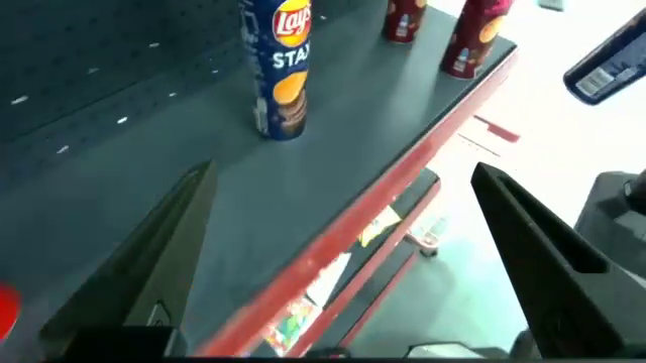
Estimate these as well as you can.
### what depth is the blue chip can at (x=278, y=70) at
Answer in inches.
13.8 inches or so.

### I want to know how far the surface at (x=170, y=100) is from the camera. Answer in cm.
The depth is 46.5 centimeters.

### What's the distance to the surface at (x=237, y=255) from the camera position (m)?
Its depth is about 0.337 meters.

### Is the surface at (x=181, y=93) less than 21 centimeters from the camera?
no

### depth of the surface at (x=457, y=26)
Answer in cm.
Its depth is about 50.3 centimeters.

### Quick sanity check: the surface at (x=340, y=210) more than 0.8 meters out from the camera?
no

